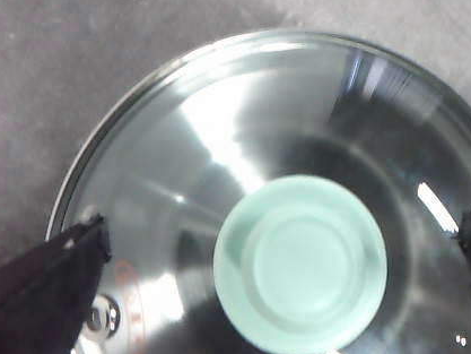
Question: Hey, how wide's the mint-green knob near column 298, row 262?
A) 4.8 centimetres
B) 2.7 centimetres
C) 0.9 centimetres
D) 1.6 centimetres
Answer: A

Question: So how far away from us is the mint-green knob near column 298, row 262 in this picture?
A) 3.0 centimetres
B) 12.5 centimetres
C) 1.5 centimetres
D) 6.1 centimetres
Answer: B

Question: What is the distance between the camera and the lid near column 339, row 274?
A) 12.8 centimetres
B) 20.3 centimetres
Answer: A

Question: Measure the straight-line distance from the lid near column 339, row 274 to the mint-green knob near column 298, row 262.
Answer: 1.1 centimetres

